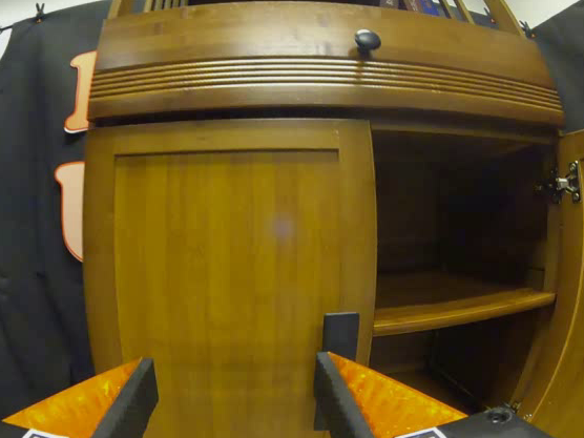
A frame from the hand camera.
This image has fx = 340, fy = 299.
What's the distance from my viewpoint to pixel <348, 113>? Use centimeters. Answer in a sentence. Pixel <348, 113> is at a depth of 31.3 cm.
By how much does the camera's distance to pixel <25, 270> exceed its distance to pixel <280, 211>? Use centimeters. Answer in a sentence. Pixel <25, 270> sits deeper in the scene than pixel <280, 211>, by 43.5 cm.
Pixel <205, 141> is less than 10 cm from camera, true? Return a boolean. false
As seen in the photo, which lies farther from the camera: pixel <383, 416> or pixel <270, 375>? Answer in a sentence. For pixel <383, 416> versus pixel <270, 375>, the deeper object is pixel <270, 375>.
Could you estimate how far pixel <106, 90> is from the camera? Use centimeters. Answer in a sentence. Relative to the camera, pixel <106, 90> sits at a depth of 27.9 cm.
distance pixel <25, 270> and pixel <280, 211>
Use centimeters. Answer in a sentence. A string stretched from pixel <25, 270> to pixel <280, 211> would measure 88.7 cm.
